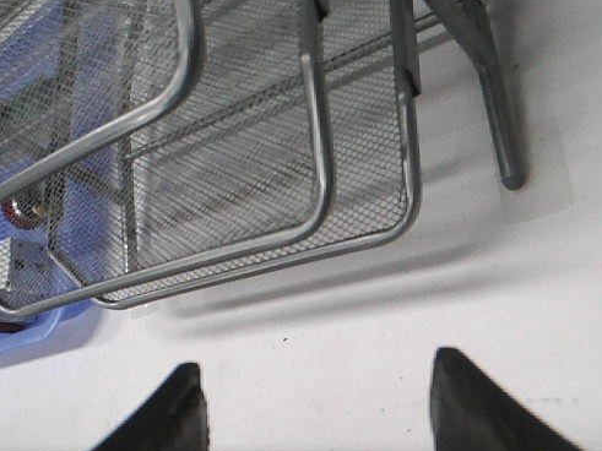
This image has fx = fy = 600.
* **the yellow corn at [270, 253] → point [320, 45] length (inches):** Not found
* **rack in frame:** Y
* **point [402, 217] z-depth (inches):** 10
